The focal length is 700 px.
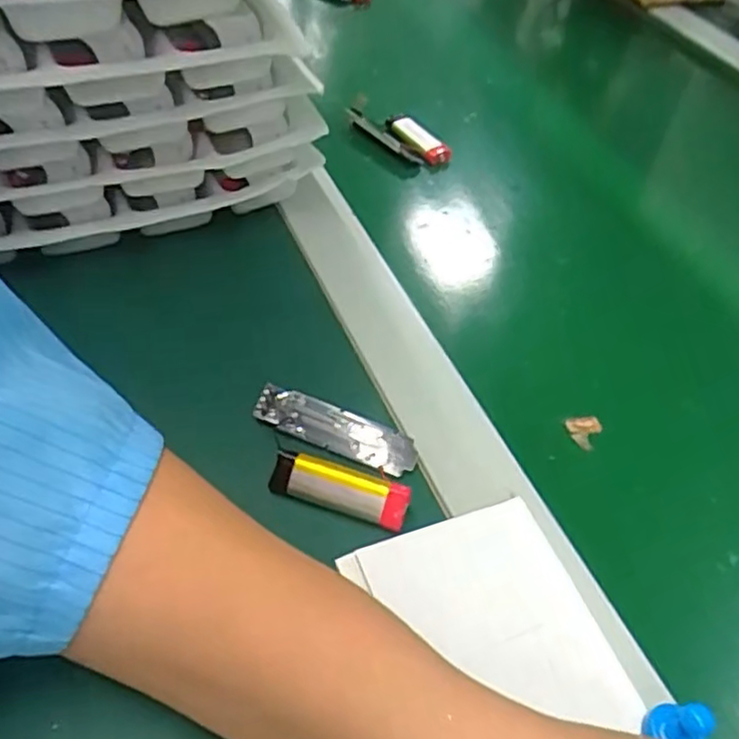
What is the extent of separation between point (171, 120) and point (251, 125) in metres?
0.045

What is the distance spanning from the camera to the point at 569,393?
1.186 metres

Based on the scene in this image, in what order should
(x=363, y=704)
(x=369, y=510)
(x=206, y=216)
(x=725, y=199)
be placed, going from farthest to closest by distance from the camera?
(x=725, y=199)
(x=206, y=216)
(x=369, y=510)
(x=363, y=704)

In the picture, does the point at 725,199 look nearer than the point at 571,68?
No

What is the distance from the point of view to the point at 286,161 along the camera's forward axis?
0.369 metres

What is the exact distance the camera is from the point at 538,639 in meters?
0.245

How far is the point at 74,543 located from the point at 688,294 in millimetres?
993

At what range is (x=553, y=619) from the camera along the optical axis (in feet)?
0.824

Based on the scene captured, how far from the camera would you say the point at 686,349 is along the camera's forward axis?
1.057 meters

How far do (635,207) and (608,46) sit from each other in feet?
0.780

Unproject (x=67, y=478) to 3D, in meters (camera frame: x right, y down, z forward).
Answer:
(-0.083, 0.030, 0.191)

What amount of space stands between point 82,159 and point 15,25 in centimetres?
6.8

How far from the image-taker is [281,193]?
390 millimetres

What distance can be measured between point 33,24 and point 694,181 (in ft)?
2.650

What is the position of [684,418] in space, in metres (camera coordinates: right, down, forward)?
(0.499, 0.078, 1.103)

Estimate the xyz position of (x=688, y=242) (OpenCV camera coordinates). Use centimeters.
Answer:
(43.3, -17.2, 94.8)

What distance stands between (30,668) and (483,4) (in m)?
0.930

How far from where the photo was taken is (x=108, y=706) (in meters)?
0.213

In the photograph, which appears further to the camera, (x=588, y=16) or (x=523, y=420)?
(x=523, y=420)

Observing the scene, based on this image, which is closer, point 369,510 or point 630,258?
point 369,510

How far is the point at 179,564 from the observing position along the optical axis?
0.618 ft

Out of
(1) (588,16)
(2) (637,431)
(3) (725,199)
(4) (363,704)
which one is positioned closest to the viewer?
(4) (363,704)

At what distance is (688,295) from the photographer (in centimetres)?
100.6
